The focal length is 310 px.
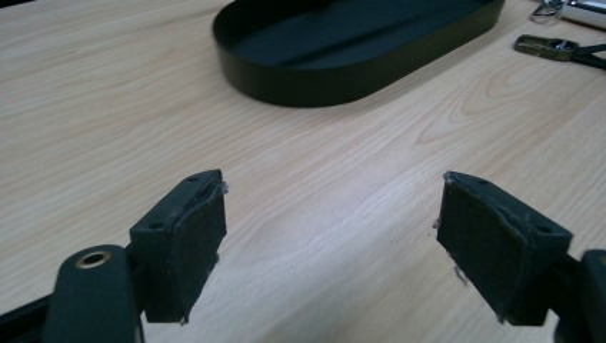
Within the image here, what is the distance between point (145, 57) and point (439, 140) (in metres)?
0.256

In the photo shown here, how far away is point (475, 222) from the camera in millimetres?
82

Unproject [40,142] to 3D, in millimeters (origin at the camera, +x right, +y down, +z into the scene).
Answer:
(-176, -20, 207)

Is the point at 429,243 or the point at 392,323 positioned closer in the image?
the point at 392,323

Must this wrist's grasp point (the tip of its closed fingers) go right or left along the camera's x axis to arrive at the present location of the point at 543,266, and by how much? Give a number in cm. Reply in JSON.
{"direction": "right", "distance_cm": 4.2}

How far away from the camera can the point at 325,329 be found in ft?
0.410

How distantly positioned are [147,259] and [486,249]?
0.266 feet

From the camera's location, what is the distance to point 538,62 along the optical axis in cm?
24.6

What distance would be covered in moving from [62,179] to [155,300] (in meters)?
0.160

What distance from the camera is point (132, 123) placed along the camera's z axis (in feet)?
0.709

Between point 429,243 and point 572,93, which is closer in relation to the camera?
point 429,243

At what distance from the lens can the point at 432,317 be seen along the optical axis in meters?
0.126

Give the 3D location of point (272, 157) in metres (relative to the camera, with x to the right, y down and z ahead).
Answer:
(-0.019, -0.008, 0.189)

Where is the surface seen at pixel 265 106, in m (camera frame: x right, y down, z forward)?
(-0.027, -0.047, 0.223)

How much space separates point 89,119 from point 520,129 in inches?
11.56

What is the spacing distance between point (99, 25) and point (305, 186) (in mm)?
316

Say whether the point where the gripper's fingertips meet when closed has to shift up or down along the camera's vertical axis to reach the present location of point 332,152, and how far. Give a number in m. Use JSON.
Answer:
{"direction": "up", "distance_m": 0.019}

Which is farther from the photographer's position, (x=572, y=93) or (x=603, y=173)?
(x=572, y=93)

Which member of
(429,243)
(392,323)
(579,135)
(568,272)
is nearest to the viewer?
(568,272)

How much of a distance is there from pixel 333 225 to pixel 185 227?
9.5 cm

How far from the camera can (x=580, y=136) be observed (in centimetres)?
19.0

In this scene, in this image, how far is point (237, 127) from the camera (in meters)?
0.208

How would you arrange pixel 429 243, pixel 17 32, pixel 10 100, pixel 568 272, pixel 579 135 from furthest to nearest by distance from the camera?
pixel 17 32, pixel 10 100, pixel 579 135, pixel 429 243, pixel 568 272

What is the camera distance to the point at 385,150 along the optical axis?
0.189 metres

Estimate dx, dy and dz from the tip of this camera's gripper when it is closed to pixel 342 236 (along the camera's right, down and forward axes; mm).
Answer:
(10, 24, 39)

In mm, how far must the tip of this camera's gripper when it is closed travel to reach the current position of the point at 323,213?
50

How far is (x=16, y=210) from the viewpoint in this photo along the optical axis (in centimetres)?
16.9
